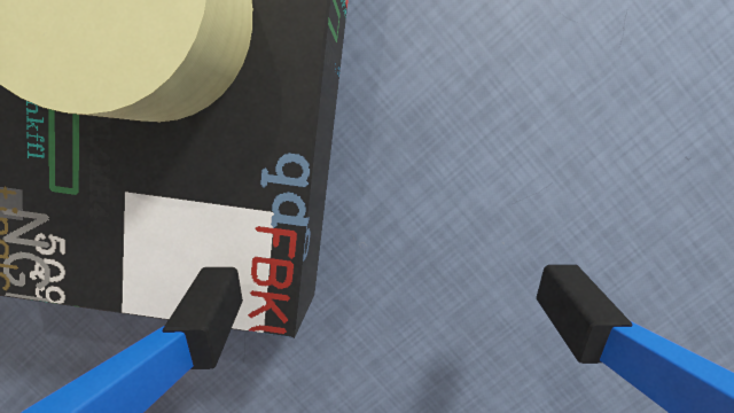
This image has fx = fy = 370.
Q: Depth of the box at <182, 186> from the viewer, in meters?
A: 0.106 meters
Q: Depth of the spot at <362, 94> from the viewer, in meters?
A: 0.135 meters
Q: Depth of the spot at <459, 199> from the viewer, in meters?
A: 0.139 meters
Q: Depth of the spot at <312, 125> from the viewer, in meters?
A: 0.102 meters
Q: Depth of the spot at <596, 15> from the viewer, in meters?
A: 0.127 meters
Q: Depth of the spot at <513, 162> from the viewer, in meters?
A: 0.136 meters
